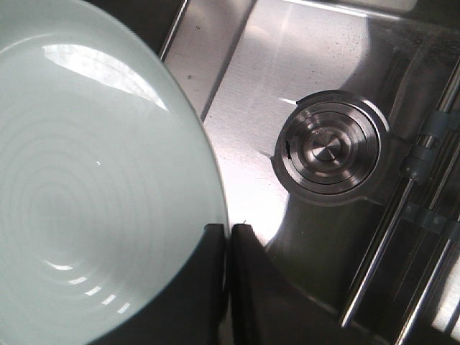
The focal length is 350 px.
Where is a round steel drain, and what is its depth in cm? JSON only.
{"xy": [329, 140], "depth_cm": 42.0}
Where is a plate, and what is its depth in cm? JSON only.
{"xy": [111, 187], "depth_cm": 14.4}
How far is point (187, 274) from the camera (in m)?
0.083
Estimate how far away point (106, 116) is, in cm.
14.3
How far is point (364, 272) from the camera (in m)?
0.377
